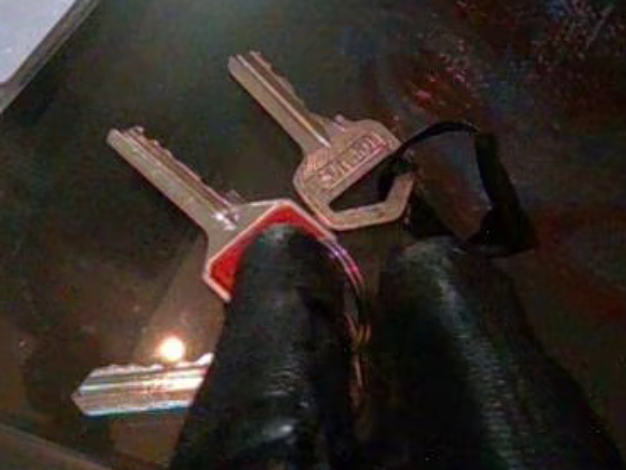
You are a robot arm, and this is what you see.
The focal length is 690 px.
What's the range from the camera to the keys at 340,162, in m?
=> 0.123
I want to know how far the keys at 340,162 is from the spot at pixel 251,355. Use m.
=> 0.061
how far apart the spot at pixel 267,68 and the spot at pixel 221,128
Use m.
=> 0.015
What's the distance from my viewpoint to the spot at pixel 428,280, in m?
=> 0.080
